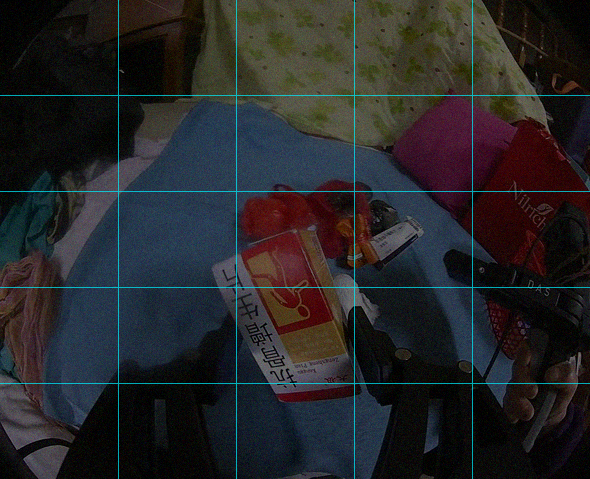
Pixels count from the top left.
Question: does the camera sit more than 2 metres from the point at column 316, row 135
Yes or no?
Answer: No

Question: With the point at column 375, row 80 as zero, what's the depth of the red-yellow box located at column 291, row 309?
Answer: -0.621 metres, approximately.

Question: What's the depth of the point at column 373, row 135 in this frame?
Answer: I'd estimate 0.776 metres.

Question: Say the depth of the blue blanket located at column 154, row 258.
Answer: 0.247 metres.

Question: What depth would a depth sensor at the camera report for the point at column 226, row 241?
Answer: Looks like 0.288 metres.

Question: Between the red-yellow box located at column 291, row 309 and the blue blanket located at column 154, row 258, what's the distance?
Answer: I get 0.235 metres.

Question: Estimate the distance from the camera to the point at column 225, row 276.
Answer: It's roughly 0.097 metres from the lens.

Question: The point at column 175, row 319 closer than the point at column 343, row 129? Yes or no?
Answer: Yes

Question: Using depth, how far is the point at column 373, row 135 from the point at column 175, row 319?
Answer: Somewhere around 0.900 metres.

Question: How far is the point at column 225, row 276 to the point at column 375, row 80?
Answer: About 1.040 metres apart.

